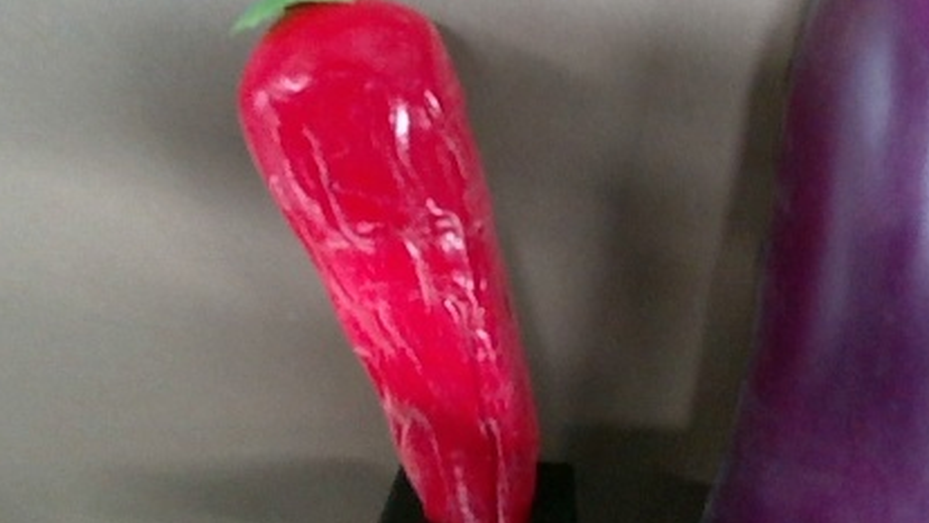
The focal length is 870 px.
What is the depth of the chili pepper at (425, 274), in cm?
11.8
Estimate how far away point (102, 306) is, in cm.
13.9
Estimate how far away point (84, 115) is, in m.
0.131
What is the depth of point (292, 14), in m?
0.118
